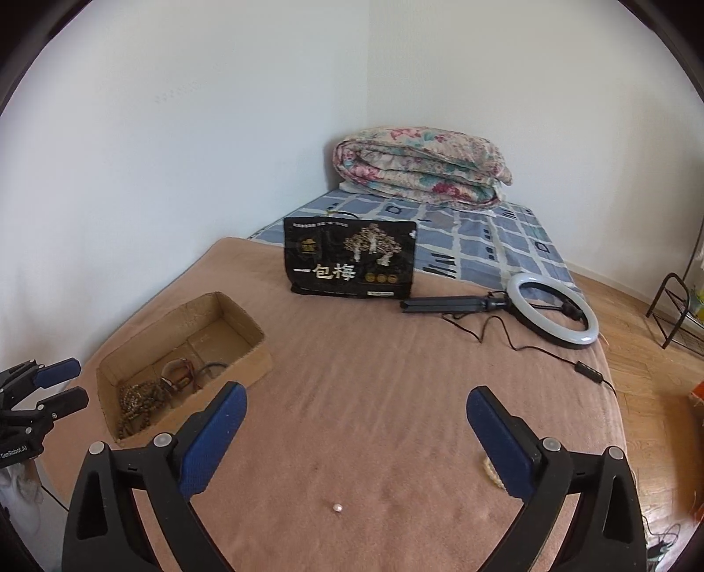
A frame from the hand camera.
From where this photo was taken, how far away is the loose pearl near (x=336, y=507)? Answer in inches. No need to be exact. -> 9 inches
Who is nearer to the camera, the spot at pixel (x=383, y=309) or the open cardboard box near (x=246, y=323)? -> the open cardboard box near (x=246, y=323)
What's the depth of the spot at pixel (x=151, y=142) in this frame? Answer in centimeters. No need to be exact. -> 37 centimeters
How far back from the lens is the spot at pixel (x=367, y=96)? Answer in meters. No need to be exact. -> 1.23 meters
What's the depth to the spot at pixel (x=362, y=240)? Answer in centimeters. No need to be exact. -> 46 centimeters
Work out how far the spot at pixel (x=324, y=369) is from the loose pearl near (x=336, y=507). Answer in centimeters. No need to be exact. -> 20 centimeters
